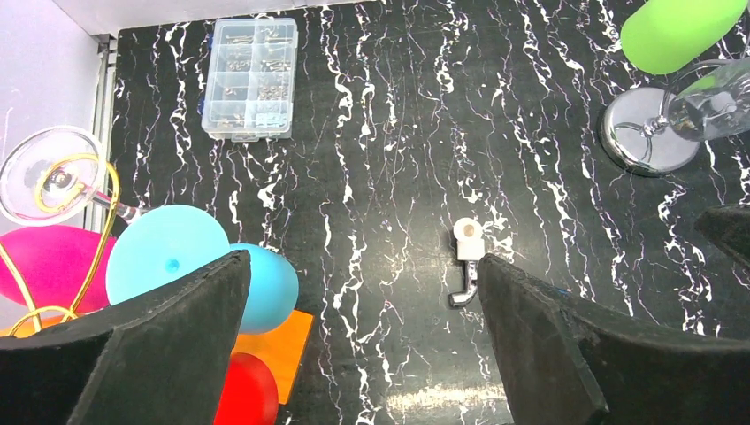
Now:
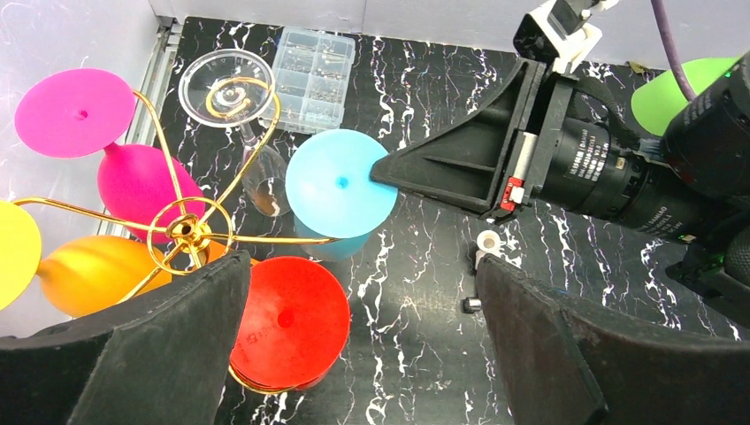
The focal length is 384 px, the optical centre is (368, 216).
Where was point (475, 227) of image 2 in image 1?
[455, 211]
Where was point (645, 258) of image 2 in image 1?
[663, 214]
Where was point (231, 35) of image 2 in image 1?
[167, 42]
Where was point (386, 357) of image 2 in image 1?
[370, 367]
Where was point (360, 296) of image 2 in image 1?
[336, 307]
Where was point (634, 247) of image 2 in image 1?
[650, 202]
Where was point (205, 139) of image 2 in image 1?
[158, 164]
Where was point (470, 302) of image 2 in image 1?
[455, 298]
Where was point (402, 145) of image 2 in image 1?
[365, 131]
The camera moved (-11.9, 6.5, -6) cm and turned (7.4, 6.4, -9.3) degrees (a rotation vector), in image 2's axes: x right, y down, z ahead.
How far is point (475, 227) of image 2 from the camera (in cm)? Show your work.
In image 1: (455, 211)
Lens distortion: small
Without the rotation = (455, 211) rotated by (-7.4, -6.4, 9.3) degrees = (407, 271)
Disparity in x = 407 − 475 = -68 px
Pixels from centre = 407 − 368 = 39 px
Depth = (focal length × move right − pixels from centre × move ahead) / disparity = (384 × (-11.9) − 39 × (-6)) / (-68) = (-4569.6 − (-234)) / (-68) = -4335.6 / (-68) = 63.8 cm
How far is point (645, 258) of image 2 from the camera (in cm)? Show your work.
In image 1: (663, 214)
Lens distortion: small
Without the rotation = (663, 214) rotated by (-7.4, -6.4, 9.3) degrees = (597, 304)
Disparity in x = 597 − 645 = -48 px
Pixels from centre = 597 − 368 = 229 px
Depth = (focal length × move right − pixels from centre × move ahead) / disparity = (384 × (-11.9) − 229 × (-6)) / (-48) = (-4569.6 − (-1374)) / (-48) = -3195.6 / (-48) = 66.6 cm
